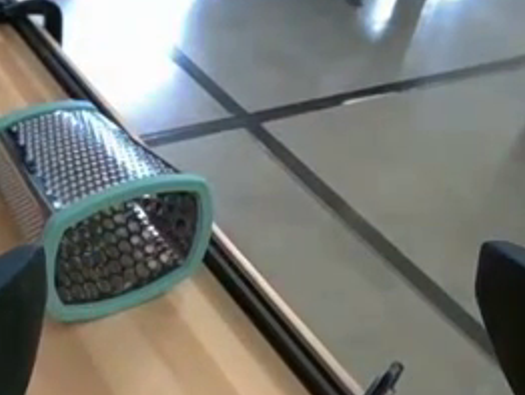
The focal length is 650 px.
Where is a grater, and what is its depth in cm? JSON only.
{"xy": [85, 191], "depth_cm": 49.7}
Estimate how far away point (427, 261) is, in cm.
200.1
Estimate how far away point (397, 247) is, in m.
2.025
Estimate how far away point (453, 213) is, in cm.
222.4
